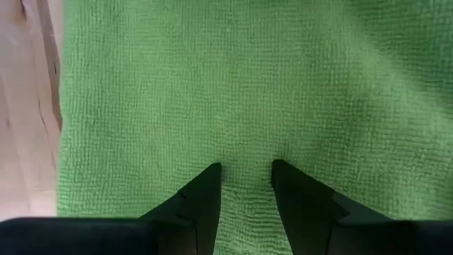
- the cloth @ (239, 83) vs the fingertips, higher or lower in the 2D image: higher
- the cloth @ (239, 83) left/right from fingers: 5 mm left
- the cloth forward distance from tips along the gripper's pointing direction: 14 mm
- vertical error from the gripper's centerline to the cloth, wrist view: 39 mm up
